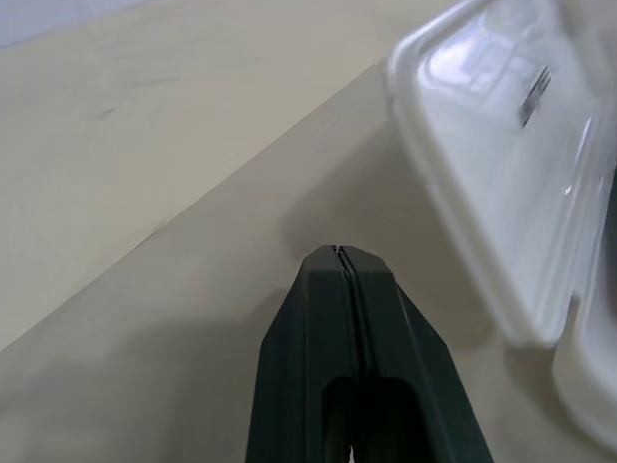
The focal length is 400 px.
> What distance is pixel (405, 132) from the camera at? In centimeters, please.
8.5 cm
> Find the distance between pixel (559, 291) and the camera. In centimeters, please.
10.7 cm
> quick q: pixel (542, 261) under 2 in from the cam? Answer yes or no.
No
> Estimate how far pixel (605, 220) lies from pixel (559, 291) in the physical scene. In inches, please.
2.5 in
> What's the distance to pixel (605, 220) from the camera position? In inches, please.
5.8 in
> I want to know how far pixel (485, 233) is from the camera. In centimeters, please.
9.3 cm
